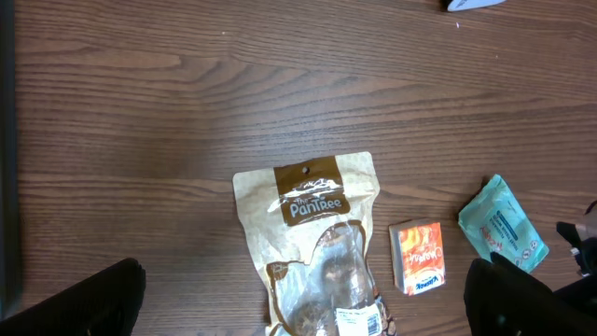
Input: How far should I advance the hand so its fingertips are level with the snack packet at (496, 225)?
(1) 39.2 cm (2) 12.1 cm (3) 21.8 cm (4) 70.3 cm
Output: 3
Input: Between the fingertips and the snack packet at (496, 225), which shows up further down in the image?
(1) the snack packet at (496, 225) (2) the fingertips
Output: 2
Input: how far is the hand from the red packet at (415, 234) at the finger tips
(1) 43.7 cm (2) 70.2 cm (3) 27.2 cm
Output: 3
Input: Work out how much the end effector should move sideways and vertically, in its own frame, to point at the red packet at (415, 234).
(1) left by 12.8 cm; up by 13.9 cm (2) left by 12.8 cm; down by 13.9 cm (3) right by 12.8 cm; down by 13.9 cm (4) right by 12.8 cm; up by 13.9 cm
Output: 3
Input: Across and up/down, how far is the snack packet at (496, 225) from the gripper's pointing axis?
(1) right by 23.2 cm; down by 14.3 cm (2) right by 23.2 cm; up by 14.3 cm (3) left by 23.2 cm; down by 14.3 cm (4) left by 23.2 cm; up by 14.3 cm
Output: 1
